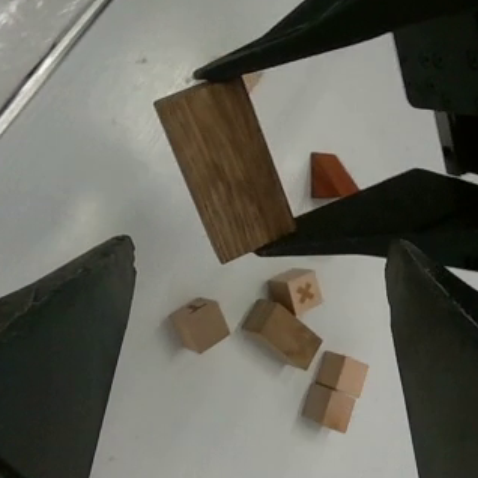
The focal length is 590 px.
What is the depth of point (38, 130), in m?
0.413
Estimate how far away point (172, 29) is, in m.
0.476
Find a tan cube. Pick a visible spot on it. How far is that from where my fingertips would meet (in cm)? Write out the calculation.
Where the fingertips would meet: at (258, 252), depth ≈ 14.9 cm
Tan cube: at (199, 320), depth ≈ 44.0 cm
Forward = object depth - fingertip depth = 44.0 - 14.9 = 29.1 cm
Right of the fingertips ≈ -5.5 cm
Down from the fingertips ≈ 8.7 cm
Distance = sqrt(forward^2 + right^2 + down^2) = sqrt(29.1^2 + (-5.5)^2 + 8.7^2) = 30.9 cm
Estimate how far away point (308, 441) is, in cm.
51.9
